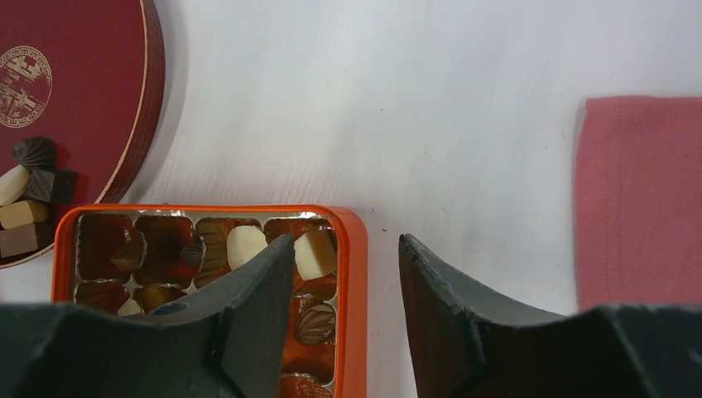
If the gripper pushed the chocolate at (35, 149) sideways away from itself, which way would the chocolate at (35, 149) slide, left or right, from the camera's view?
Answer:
left
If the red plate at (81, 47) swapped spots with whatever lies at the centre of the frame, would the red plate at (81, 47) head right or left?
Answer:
right
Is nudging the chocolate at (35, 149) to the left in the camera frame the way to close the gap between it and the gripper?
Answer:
no
